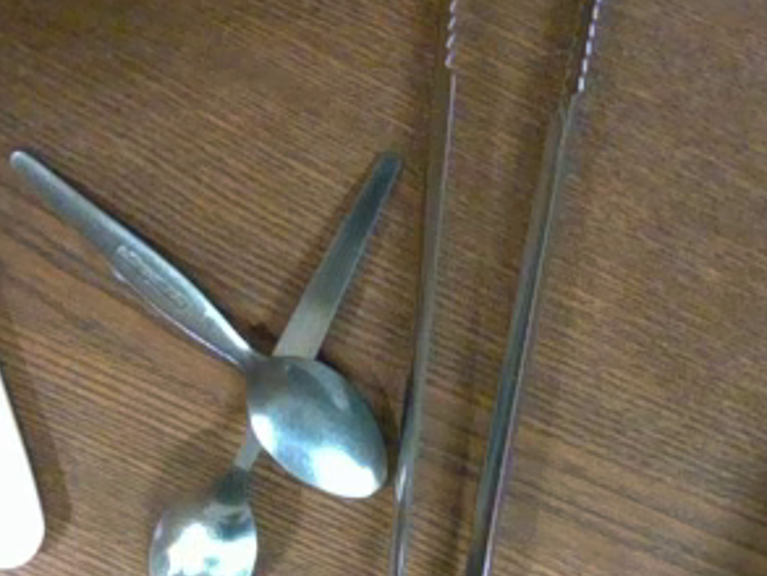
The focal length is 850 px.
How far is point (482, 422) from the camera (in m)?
0.234
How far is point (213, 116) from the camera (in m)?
0.234
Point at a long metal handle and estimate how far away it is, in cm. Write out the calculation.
Pixel: (171, 294)
Edge pixels: (13, 153), (249, 364)
Span in the image = √((249 − 13)² + (364 − 153)²) = 317 px
True span ≈ 8.6 cm
Depth = focal length × true span ÷ span in the image = 850 × 8.6 ÷ 317 = 23.1 cm
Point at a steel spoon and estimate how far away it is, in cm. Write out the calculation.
Pixel: (315, 430)
Edge pixels: (96, 204), (379, 488)
Span in the image = √((379 − 96)² + (488 − 204)²) = 401 px
True span ≈ 10.8 cm
Depth = focal length × true span ÷ span in the image = 850 × 10.8 ÷ 401 = 22.9 cm
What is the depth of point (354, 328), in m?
0.233
